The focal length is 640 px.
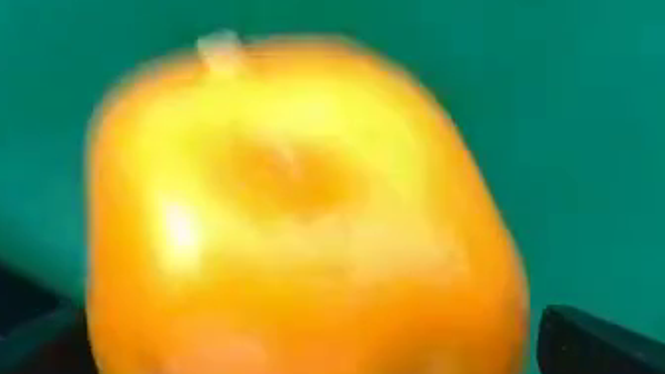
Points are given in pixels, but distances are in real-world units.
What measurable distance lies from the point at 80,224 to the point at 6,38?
0.043 metres

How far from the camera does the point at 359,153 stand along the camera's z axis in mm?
90

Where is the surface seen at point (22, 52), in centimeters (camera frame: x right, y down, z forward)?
(-5.6, -2.4, 11.2)

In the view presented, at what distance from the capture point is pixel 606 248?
0.145 m

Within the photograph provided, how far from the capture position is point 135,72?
115 mm

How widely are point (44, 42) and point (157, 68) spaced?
0.067 ft

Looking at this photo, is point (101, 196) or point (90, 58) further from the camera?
point (90, 58)

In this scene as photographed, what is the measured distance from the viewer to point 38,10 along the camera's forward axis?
4.25 inches

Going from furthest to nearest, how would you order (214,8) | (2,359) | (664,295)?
(664,295) → (214,8) → (2,359)

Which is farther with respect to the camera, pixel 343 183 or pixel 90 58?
pixel 90 58

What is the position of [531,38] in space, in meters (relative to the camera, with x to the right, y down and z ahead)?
(0.034, -0.025, 0.117)

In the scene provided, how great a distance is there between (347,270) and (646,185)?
0.261 ft

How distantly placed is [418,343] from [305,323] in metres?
0.017

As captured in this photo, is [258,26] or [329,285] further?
[258,26]

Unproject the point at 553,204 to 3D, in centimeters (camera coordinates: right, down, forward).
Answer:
(4.5, 0.4, 13.8)

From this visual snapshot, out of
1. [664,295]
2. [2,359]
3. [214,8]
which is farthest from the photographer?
[664,295]

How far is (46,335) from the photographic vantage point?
86 millimetres

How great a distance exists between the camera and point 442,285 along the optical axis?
9.0cm

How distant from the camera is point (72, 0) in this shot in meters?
0.107

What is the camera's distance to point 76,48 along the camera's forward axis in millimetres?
112

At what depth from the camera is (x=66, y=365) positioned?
8.9cm

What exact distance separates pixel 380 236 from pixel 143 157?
0.111 ft

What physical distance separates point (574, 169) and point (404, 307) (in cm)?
6.2
